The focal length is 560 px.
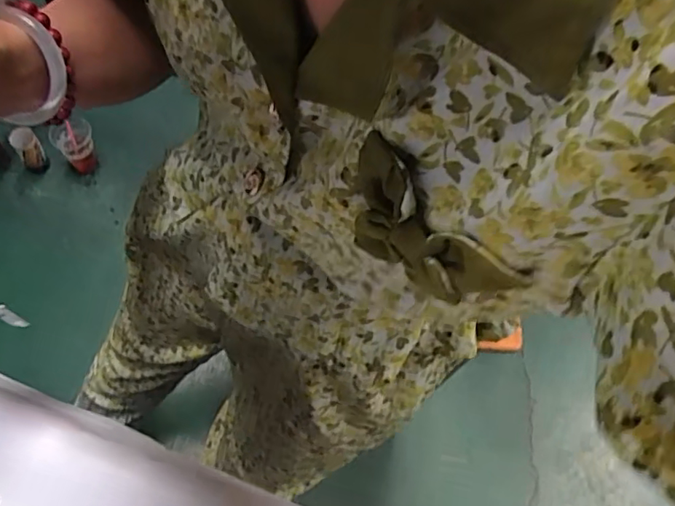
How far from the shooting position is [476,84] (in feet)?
0.712

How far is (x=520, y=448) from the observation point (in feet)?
4.103

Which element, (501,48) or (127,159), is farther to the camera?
(127,159)

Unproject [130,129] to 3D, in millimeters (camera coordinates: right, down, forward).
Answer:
(-508, -297, 1346)

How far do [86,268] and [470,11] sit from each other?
4.271ft

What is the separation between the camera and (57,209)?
4.415ft

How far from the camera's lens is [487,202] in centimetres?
22.6

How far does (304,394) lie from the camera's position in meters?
0.496

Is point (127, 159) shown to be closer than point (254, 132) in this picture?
No

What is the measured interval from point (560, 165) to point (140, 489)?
1.145 ft

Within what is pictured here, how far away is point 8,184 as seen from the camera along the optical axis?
1372 millimetres

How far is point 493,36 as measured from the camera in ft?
0.627

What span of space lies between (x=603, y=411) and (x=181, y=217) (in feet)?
1.200

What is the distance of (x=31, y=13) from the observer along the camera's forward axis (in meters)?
0.312

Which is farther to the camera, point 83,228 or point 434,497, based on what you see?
point 83,228

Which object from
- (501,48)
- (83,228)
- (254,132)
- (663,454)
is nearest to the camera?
(663,454)

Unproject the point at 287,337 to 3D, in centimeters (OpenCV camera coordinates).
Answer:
(-4.2, 6.9, 44.7)

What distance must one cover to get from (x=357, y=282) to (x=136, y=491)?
0.734ft

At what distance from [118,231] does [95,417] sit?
3.212ft

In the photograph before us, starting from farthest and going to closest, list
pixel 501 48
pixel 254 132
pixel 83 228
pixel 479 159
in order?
pixel 83 228 → pixel 254 132 → pixel 479 159 → pixel 501 48

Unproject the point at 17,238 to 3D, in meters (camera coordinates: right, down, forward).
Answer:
(-0.841, -0.039, 1.385)

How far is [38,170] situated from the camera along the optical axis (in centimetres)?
133.9

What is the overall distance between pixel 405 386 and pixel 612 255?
0.293 m
